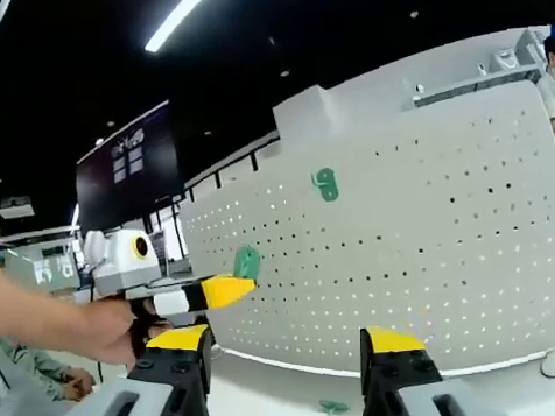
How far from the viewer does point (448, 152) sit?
0.23 meters

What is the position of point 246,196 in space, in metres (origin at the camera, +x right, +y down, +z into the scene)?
(-0.053, -0.020, 0.425)

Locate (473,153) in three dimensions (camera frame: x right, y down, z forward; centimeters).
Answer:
(22.4, -6.4, 21.1)

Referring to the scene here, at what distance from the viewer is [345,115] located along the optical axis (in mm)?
2741

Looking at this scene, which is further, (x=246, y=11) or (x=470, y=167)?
(x=246, y=11)

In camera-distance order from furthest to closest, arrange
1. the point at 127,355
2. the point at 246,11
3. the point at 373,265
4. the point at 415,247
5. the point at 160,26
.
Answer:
the point at 246,11, the point at 160,26, the point at 373,265, the point at 415,247, the point at 127,355

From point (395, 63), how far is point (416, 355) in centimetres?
309.2

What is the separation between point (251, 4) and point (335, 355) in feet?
8.17

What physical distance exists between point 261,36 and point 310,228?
2.50 meters

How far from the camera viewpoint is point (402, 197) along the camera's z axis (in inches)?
10.69

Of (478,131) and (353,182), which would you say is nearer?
(478,131)

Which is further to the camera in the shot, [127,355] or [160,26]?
[160,26]

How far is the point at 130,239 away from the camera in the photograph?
232 mm

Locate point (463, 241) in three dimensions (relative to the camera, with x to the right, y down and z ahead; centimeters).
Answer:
(21.9, 3.9, 22.8)

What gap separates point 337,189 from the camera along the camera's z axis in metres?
0.32

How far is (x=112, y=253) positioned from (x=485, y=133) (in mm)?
433

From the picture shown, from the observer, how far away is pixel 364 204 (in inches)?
11.94

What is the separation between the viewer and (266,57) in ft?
7.81

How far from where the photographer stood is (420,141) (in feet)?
0.82

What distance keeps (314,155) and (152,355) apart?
1.021ft

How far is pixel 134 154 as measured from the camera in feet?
2.44

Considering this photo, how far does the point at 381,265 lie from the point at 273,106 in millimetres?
3297

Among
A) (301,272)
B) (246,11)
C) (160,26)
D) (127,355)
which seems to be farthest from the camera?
(246,11)
